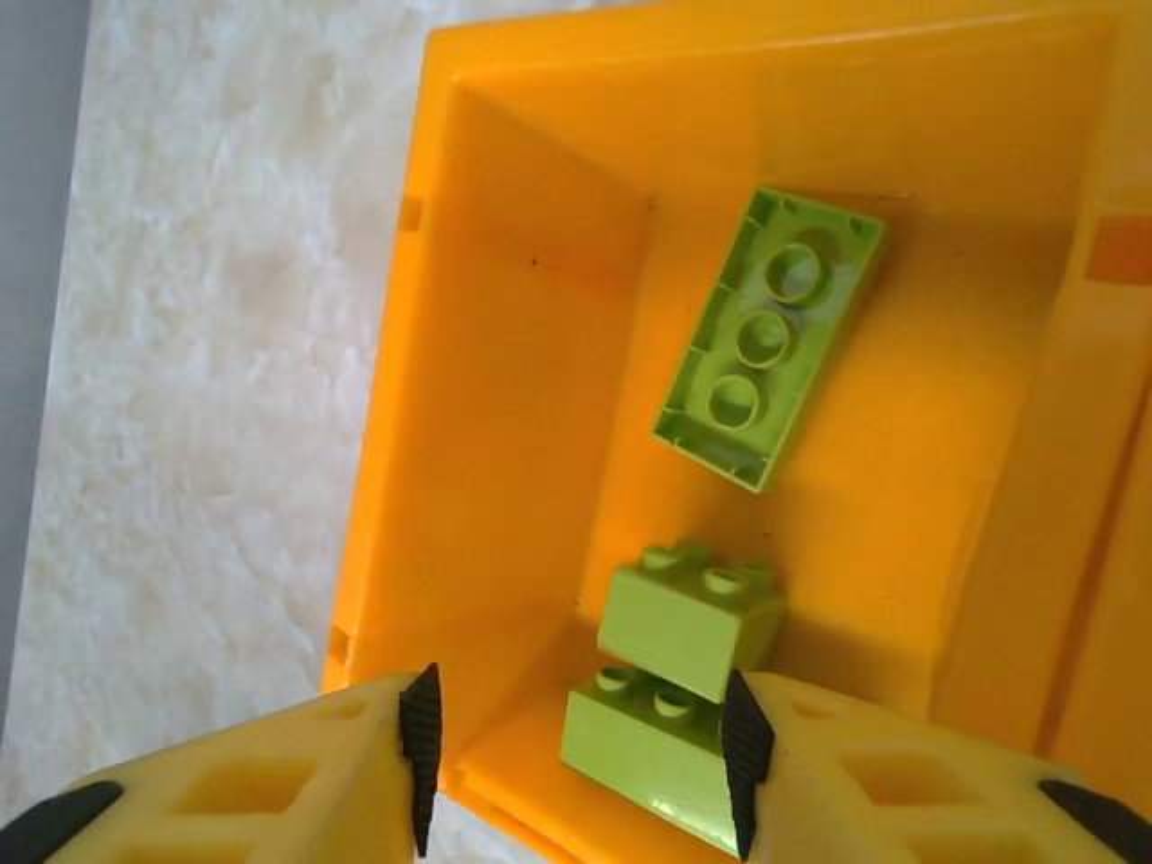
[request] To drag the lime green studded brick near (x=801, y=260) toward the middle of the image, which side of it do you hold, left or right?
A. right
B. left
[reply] B.
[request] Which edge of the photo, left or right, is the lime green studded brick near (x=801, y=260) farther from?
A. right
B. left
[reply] B.
